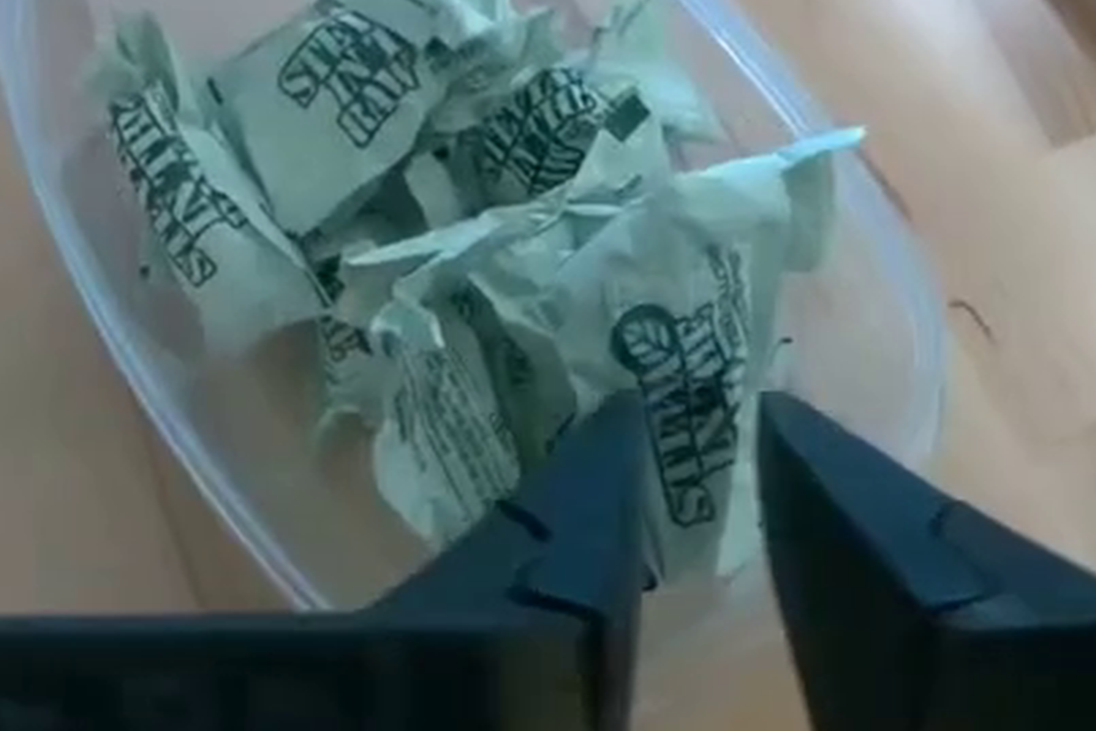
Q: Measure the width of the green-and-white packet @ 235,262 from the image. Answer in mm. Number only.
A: 14
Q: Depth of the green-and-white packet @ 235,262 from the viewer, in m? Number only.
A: 0.126
